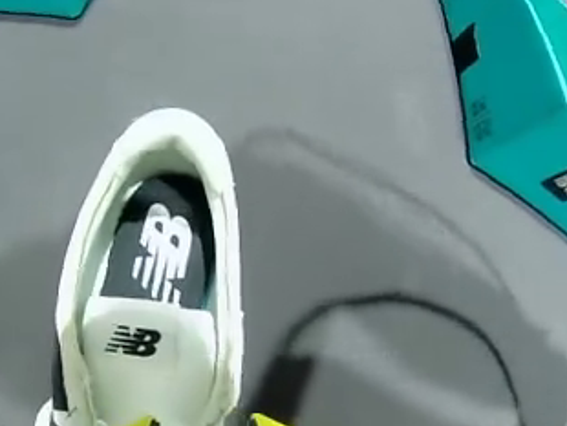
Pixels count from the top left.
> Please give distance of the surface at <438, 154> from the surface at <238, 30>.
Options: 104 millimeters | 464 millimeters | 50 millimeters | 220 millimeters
220 millimeters
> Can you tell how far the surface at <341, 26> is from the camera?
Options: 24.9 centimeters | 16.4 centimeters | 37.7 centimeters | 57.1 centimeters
37.7 centimeters
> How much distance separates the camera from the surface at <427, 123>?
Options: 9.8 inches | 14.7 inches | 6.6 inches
14.7 inches
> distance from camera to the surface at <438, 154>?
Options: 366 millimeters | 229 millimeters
366 millimeters
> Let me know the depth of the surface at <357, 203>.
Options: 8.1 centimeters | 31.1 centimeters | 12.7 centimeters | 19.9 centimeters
31.1 centimeters
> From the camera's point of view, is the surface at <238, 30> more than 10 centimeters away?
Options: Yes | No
Yes
